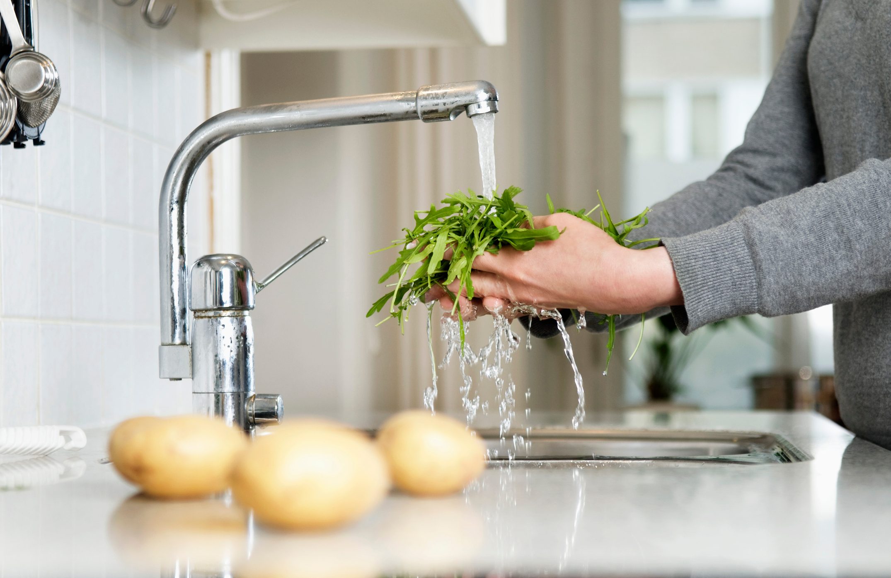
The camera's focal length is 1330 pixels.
* **farther one between the faucet spout and the stainless steel sink:** the stainless steel sink
* **less depth (the chrome faucet vs the potato near <310, 475>):** the potato
